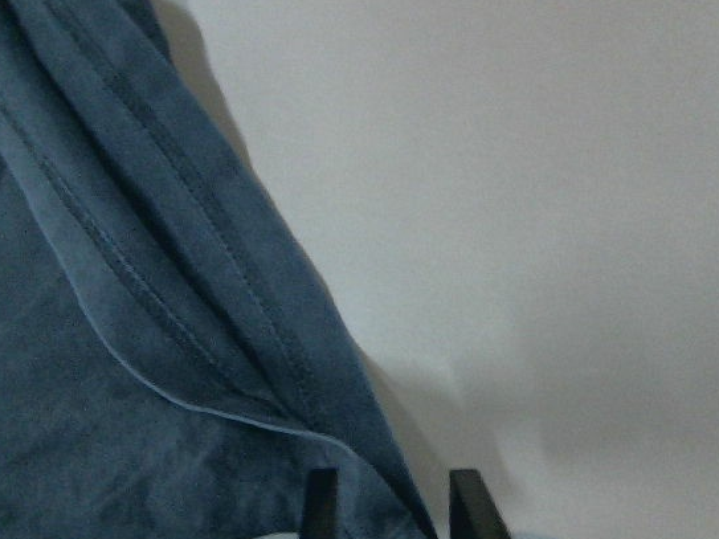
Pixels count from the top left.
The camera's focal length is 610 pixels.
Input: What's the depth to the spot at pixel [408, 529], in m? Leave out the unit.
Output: 0.179
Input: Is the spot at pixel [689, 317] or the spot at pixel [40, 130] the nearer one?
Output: spot at pixel [689, 317]
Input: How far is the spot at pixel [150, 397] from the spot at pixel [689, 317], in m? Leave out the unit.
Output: 0.165
